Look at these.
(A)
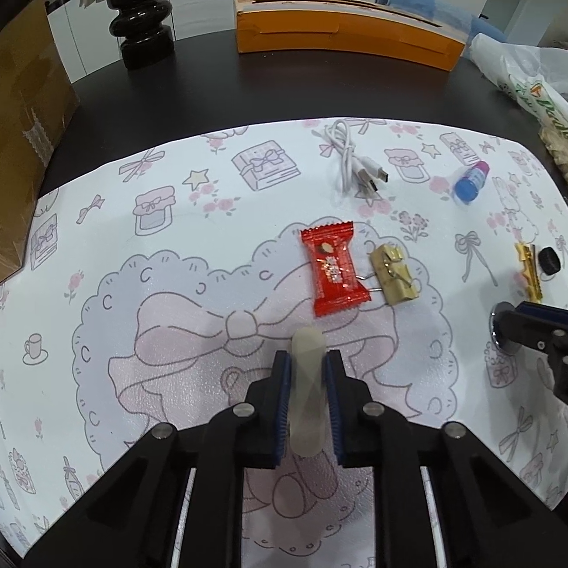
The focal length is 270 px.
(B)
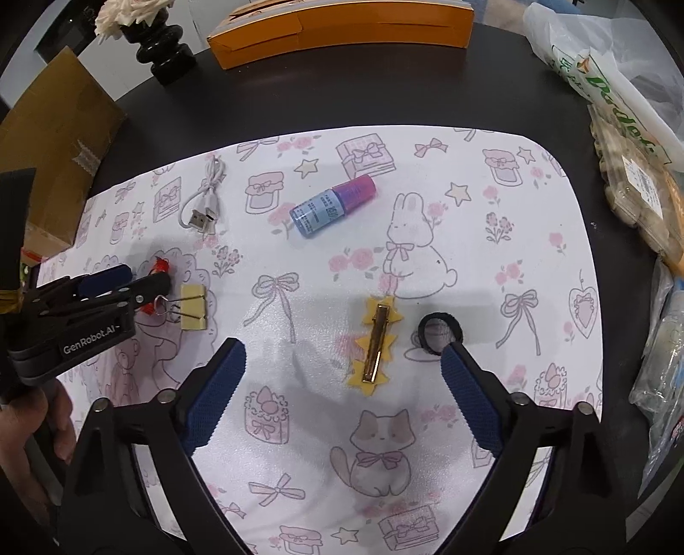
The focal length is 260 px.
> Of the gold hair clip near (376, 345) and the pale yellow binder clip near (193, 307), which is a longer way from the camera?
the pale yellow binder clip
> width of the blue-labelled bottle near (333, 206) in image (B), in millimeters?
around 19 mm
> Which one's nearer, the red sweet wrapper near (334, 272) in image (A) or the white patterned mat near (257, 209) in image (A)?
the red sweet wrapper
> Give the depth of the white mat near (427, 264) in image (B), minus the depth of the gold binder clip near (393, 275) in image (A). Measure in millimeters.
21 mm
